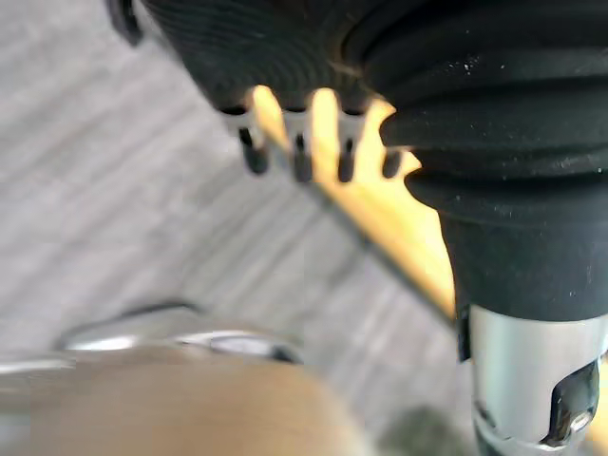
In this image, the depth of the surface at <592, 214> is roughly 4.9 cm.
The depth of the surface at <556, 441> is 6.9 cm.
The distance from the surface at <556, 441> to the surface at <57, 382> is 13.1 cm.
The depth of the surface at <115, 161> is 47.5 cm.
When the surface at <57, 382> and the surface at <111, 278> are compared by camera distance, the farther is the surface at <111, 278>.
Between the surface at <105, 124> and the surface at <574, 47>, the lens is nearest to the surface at <574, 47>.
